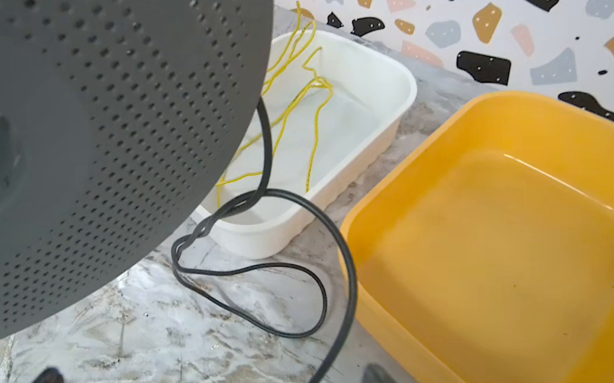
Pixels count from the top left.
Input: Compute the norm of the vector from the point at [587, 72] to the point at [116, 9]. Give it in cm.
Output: Between the point at [587, 72] and the point at [116, 9], the distance is 49.6 centimetres.
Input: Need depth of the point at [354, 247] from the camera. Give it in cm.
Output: The range from the camera to the point at [354, 247] is 31.9 centimetres.
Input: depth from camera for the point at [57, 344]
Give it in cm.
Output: The depth of the point at [57, 344] is 29.7 centimetres.
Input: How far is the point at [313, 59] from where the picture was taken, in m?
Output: Looking through the camera, the point at [313, 59] is about 0.456 metres away.
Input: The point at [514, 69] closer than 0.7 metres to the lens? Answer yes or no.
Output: Yes
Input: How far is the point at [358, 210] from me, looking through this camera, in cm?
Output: In this image, the depth of the point at [358, 210] is roughly 30.7 centimetres.
